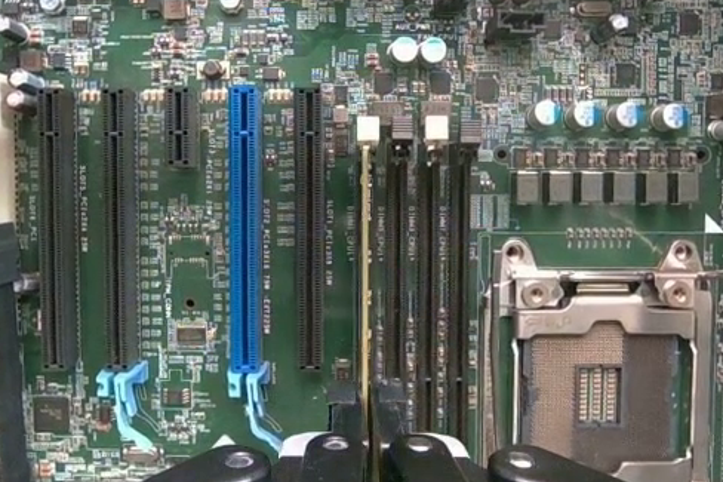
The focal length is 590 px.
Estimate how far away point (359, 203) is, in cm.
19.0
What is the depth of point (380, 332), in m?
0.19
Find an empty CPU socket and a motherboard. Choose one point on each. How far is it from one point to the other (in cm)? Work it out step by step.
Empty CPU socket: at (599, 383), depth ≈ 19.1 cm
Motherboard: at (191, 51), depth ≈ 19.1 cm
Difference in the image plane ≈ 17.3 cm
Depth difference = 19.1 − 19.1 = 0.0 cm
Distance = √(difference in the image plane² + depth difference²) = √(17.3² + 0.0²) = 17.3 cm
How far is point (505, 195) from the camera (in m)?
0.19
